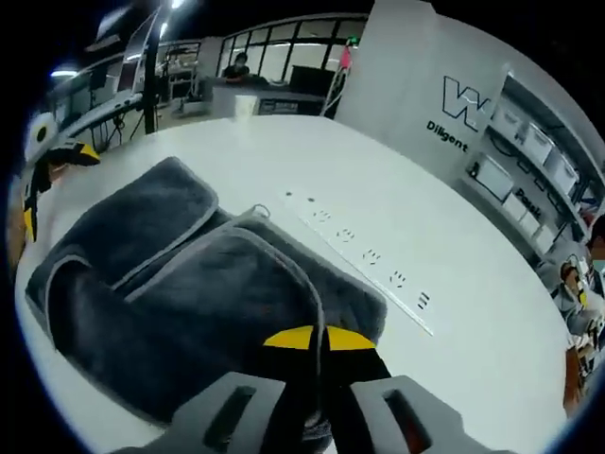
Seen from the camera, of the spot at x=221, y=191 and the towel seen at x=180, y=284 the further one is the spot at x=221, y=191.
Seen from the camera, of the spot at x=359, y=272 and the spot at x=180, y=310 the further one is the spot at x=359, y=272.
Seen from the camera, of the spot at x=401, y=331 and the spot at x=192, y=98 the further one is the spot at x=192, y=98.
Seen from the camera, of the spot at x=323, y=154 and the spot at x=198, y=323 the further one is the spot at x=323, y=154.
Going straight from the spot at x=180, y=310 to the spot at x=192, y=98 covers 4625 millimetres.
